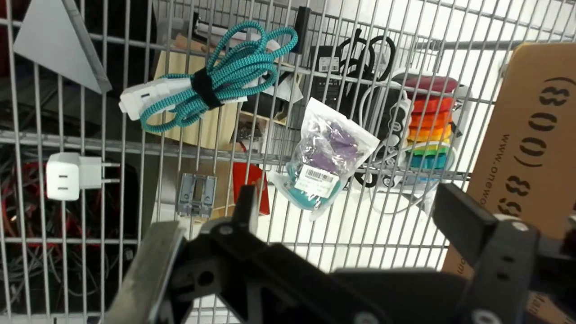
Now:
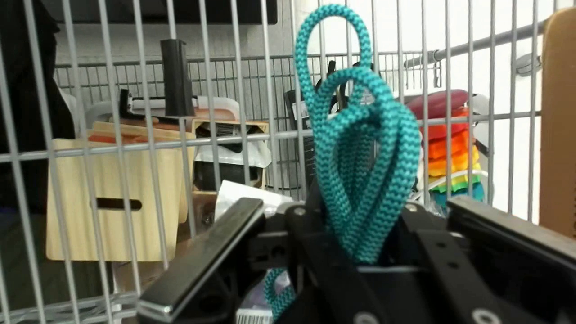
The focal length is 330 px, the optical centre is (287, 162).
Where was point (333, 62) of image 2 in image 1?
[359, 29]
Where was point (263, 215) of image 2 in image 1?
moved
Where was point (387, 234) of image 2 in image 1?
on the gripper
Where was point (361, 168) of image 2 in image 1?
moved
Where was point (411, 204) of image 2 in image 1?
moved
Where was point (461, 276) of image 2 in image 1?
on the gripper
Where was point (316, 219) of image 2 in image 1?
on the gripper
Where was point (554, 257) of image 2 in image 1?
on the gripper
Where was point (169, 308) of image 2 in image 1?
on the gripper
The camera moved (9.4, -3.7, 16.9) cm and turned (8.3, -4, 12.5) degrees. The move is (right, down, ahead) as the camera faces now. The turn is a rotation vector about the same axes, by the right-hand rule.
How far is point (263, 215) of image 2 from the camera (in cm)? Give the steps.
Same point in image 1: it moved, so can't triangulate
Estimated depth ≈ 12.4 cm
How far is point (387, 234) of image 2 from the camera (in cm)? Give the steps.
Same point in image 1: it moves with the camera, so can't triangulate
Estimated depth ≈ 11.3 cm
